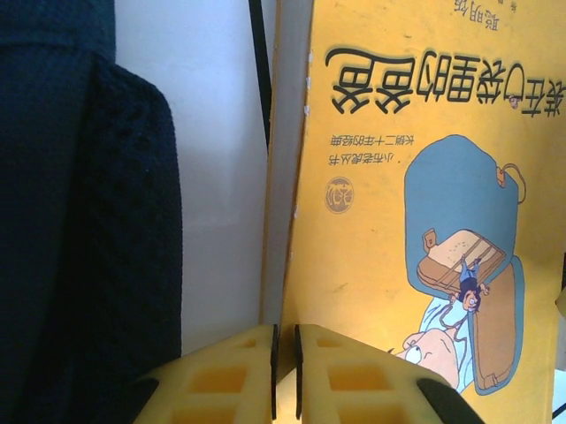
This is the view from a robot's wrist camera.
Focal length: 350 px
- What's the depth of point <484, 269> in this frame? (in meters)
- about 0.120 m
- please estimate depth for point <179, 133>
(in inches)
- about 3.6 in
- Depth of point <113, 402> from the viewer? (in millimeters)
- about 56 mm
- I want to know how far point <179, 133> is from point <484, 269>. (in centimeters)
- about 10.9 cm
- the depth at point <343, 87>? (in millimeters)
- about 85 mm
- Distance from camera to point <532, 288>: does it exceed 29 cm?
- nope
